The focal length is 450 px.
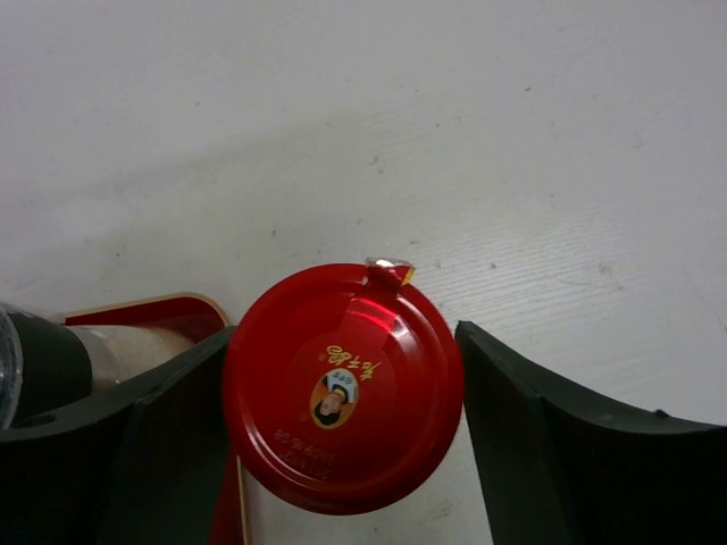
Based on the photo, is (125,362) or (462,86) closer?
(125,362)

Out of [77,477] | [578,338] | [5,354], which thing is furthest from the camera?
[578,338]

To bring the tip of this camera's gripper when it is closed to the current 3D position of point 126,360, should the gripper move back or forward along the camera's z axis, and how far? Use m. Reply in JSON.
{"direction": "forward", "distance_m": 0.038}

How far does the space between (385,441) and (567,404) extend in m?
0.045

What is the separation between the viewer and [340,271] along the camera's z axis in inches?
4.75

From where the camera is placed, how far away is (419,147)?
0.278 metres

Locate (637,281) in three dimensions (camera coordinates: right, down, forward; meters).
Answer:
(0.151, 0.002, 0.246)

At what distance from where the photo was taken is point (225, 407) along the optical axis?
0.112m

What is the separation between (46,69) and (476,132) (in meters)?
0.313

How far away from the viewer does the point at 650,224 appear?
25.2cm

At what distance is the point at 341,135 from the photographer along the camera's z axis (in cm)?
28.5

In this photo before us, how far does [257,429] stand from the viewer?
0.108 meters

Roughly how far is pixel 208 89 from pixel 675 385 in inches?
13.22

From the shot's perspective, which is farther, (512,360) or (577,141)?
(577,141)

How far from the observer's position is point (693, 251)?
0.246 metres

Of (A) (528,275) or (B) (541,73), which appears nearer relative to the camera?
(A) (528,275)

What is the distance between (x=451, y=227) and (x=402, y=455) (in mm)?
178

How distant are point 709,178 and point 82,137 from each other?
0.400 meters

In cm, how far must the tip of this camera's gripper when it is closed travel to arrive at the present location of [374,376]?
3.9

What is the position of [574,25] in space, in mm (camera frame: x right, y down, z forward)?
(136, -164, 288)

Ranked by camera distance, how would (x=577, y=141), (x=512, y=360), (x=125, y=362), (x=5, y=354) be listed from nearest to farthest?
1. (x=512, y=360)
2. (x=5, y=354)
3. (x=125, y=362)
4. (x=577, y=141)

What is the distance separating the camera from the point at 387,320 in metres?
0.116

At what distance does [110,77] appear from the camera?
315 millimetres

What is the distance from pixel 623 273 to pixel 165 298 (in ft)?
0.841

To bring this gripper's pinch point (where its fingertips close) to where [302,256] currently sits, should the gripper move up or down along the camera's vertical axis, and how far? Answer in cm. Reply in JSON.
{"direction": "up", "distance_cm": 3.2}

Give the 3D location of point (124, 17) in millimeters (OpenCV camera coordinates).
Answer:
(-179, -192, 327)

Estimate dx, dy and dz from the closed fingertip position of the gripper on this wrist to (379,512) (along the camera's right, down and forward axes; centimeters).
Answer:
(1.3, 10.4, 8.2)
